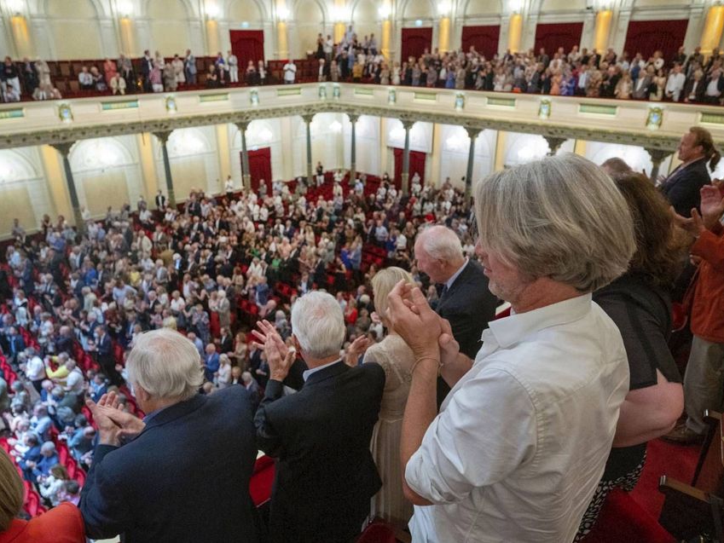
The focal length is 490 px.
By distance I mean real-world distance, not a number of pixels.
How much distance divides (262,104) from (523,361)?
62.1 feet

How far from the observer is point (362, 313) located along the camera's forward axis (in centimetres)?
816

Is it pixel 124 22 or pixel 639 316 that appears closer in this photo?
pixel 639 316

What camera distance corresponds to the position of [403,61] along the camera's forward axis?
21.5 meters

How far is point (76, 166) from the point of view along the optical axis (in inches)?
667

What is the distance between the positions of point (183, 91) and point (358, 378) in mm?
16672

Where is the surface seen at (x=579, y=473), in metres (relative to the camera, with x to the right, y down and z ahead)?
(0.52, 0.49, 1.21)

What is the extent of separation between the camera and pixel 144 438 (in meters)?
1.84

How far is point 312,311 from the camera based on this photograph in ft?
7.69

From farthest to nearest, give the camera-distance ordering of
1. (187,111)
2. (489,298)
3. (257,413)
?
(187,111), (489,298), (257,413)

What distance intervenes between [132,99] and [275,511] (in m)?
16.2

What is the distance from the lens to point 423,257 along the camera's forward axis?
3.04m

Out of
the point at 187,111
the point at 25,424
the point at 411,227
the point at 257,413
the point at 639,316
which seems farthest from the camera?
the point at 187,111

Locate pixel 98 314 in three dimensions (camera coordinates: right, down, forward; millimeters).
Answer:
(-4756, 769, 8630)

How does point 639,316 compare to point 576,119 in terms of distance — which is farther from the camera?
point 576,119

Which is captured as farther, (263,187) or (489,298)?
(263,187)

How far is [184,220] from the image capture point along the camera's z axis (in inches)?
541

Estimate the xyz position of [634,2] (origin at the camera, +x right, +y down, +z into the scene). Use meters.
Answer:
(8.46, -8.38, 15.69)

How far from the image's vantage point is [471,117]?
54.6 feet

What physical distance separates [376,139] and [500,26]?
276 inches

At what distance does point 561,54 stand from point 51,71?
643 inches

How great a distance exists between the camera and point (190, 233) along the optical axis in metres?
13.2

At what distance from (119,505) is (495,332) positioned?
59.5 inches
